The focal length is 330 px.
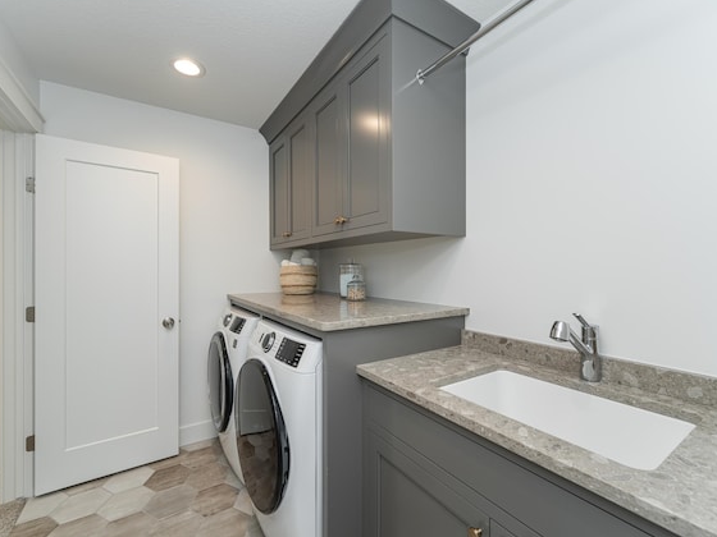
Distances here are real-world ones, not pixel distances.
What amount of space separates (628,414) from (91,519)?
238 centimetres

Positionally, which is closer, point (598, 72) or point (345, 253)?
point (598, 72)

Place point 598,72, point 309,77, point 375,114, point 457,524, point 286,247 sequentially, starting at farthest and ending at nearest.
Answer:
point 286,247 > point 309,77 > point 375,114 > point 598,72 > point 457,524

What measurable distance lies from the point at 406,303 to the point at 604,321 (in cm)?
90

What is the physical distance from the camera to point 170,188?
217 cm

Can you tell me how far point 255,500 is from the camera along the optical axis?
1455 mm

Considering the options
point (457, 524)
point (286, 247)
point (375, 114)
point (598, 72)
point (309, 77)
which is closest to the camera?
point (457, 524)

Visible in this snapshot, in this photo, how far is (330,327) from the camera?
116cm

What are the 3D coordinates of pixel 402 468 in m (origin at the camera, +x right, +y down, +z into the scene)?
(0.14, 0.64, 1.05)

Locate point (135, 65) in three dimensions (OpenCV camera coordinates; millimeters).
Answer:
(-1258, -1138, 1812)

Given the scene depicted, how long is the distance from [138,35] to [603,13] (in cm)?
198

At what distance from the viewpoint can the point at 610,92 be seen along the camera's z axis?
3.62 ft

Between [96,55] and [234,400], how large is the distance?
1.99 meters

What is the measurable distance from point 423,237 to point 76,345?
6.92 ft

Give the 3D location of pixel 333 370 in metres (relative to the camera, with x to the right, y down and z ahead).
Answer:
(-0.09, 0.37, 1.18)

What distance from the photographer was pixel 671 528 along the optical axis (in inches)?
19.8

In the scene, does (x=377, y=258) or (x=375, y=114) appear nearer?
(x=375, y=114)

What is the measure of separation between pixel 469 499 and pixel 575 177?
111 cm

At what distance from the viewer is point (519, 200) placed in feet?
4.49

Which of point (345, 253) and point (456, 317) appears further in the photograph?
point (345, 253)

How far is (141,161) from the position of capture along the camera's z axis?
2072 mm

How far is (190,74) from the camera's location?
1.91 m

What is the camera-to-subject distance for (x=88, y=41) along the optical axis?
1.62 meters
